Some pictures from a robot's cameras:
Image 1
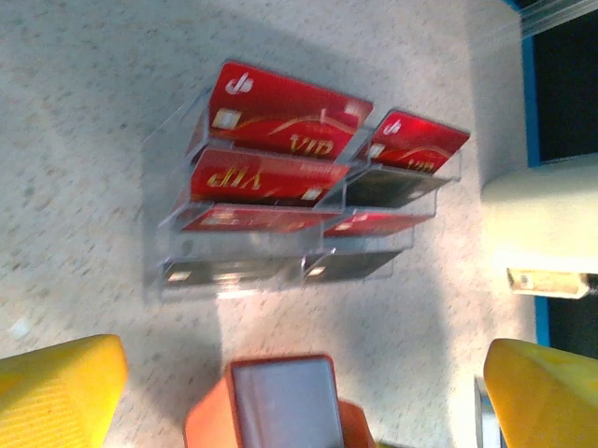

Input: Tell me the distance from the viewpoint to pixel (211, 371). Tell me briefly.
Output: Looks like 24.5 cm.
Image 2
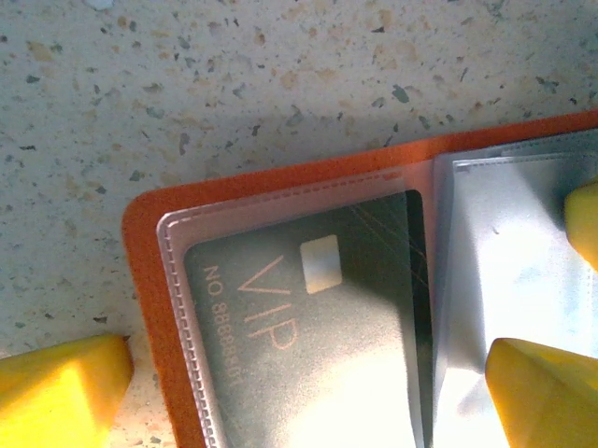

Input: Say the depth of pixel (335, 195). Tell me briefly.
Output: Roughly 7.7 cm.
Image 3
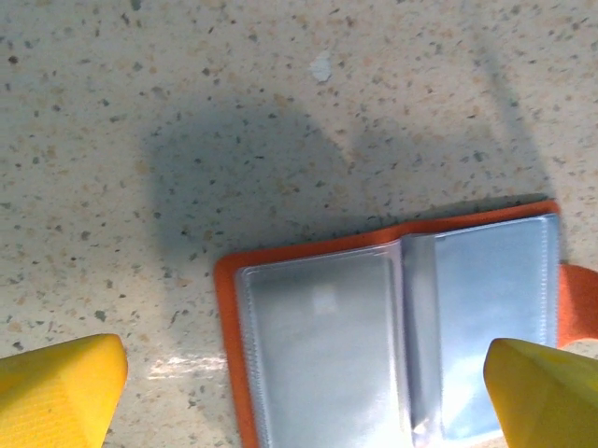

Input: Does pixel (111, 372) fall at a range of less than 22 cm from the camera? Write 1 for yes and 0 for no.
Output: 1
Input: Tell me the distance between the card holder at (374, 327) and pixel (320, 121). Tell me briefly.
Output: Looks like 8.0 cm.
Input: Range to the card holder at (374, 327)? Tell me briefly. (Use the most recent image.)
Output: That's 13.9 cm.
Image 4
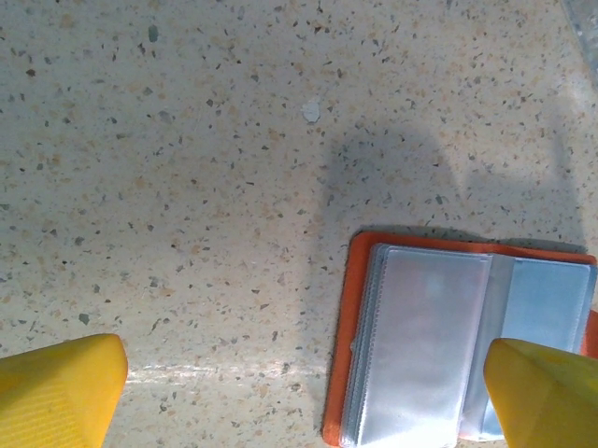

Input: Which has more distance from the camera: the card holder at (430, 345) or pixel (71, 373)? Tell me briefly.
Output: The card holder at (430, 345) lies farther out.
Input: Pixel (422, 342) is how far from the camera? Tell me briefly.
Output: 16.3 cm or so.
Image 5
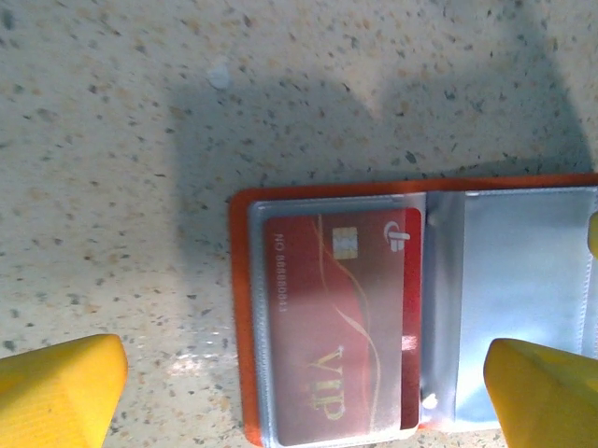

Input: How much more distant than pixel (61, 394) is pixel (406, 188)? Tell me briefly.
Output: Pixel (406, 188) is 6.0 cm farther back.
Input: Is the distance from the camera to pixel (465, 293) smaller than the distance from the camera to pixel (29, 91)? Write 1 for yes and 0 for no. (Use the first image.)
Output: 0
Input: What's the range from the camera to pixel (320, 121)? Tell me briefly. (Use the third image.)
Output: Close to 13.3 cm.
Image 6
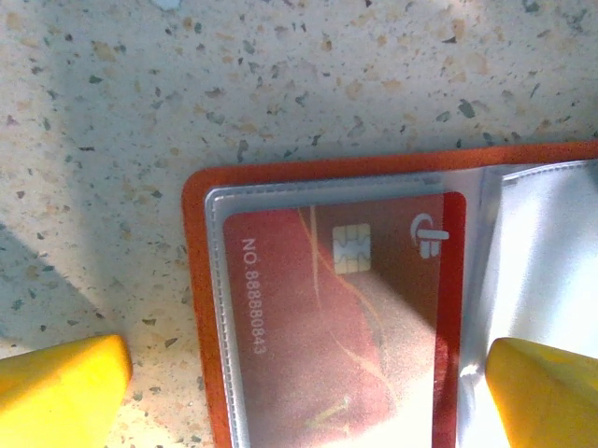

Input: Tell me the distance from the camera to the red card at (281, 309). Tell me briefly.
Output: The camera is 8.4 cm from the red card at (281, 309).
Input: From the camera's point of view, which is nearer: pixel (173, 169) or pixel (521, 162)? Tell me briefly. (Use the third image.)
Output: I'd say pixel (173, 169).
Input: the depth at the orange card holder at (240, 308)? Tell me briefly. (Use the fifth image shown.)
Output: I'd estimate 13.1 cm.
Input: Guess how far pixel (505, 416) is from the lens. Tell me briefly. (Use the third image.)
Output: 8.5 cm.
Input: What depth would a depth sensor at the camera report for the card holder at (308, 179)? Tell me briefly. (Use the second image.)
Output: 7.6 cm.
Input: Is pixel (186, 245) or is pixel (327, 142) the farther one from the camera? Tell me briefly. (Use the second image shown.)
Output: Pixel (327, 142).
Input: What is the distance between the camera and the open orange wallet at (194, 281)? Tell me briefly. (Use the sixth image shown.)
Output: Roughly 8.9 cm.
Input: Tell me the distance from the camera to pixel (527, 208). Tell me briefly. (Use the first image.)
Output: Close to 43.8 cm.
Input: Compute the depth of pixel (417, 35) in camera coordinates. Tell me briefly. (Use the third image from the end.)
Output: It's 15.6 cm away.
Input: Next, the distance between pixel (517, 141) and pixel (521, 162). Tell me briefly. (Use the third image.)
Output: Best guess: 0.9 cm.
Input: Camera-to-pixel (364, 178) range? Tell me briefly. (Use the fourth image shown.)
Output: Looks like 15.8 cm.
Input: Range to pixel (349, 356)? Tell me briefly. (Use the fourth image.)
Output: Roughly 16.2 cm from the viewpoint.
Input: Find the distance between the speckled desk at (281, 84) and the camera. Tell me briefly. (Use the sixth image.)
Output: About 8.2 cm from the camera.
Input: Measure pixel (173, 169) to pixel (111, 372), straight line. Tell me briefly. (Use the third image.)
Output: Just about 6.6 cm.
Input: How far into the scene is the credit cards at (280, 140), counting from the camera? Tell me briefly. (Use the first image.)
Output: Around 18.4 cm.
